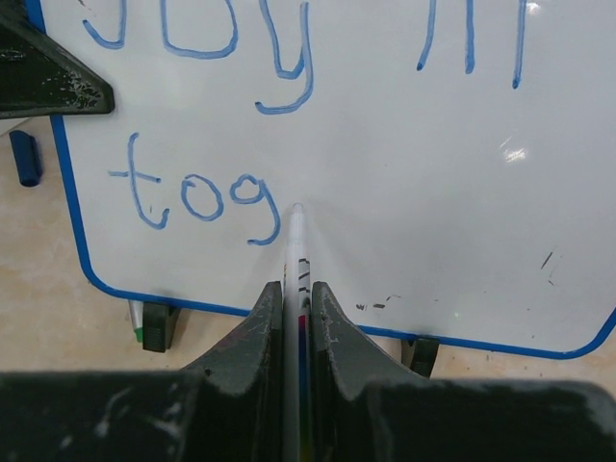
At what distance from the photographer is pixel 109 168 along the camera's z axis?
203 mm

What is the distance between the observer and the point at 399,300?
0.228 m

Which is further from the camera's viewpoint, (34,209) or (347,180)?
(34,209)

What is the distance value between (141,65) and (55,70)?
35 mm

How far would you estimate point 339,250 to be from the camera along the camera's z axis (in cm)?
21.6

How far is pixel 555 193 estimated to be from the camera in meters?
0.191

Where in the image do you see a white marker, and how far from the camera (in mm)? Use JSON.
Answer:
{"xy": [295, 255], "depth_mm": 158}

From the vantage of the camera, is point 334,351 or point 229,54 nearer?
point 334,351

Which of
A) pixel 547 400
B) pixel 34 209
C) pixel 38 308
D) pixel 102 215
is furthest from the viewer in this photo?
pixel 34 209

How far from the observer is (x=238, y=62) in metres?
0.174

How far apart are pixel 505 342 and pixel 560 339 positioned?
0.101 ft

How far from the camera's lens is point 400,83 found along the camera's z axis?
0.172 meters

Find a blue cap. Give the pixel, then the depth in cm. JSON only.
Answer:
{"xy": [23, 158], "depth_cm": 28.6}

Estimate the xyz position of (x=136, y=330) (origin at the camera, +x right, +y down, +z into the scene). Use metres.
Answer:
(-0.101, 0.059, 0.245)

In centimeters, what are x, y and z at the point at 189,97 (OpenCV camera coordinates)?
(-5.2, -5.8, 18.3)

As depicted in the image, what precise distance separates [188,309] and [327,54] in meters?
0.174

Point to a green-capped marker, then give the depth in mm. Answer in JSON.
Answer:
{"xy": [136, 315], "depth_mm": 253}

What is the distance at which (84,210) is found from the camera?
216mm

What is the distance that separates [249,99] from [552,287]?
18.1 cm

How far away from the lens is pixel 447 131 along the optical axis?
180 millimetres
